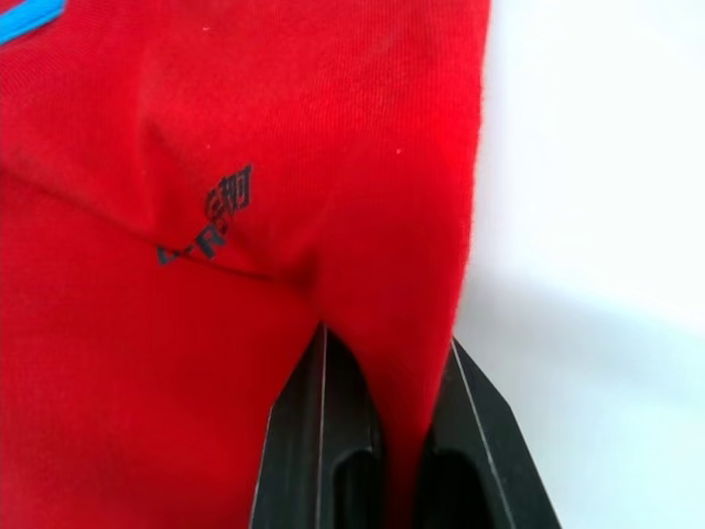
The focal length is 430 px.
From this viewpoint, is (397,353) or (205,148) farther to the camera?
(205,148)

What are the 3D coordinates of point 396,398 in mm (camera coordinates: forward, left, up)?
(64, -6, -20)

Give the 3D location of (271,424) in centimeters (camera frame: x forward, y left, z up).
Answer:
(6.3, 1.2, -2.4)

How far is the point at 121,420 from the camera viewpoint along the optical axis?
0.302 feet

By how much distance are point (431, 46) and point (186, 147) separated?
0.05m

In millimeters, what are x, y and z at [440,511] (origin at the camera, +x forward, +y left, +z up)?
(60, -12, -35)

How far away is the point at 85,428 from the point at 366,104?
89mm

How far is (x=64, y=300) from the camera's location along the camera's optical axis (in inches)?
4.07

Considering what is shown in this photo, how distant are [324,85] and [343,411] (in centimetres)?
6.0

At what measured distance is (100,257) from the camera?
105 mm

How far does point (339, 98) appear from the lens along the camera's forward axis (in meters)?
0.08

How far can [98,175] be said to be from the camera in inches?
4.10

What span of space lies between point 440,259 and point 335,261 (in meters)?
0.02

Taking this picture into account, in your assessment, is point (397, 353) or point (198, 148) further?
point (198, 148)

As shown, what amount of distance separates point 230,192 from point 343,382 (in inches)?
1.88

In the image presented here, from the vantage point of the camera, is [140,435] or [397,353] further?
[140,435]

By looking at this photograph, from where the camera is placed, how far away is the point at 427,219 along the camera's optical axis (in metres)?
0.06

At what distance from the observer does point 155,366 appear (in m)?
0.10

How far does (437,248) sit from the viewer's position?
63mm

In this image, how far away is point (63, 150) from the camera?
0.11 meters

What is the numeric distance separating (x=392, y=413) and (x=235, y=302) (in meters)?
0.05
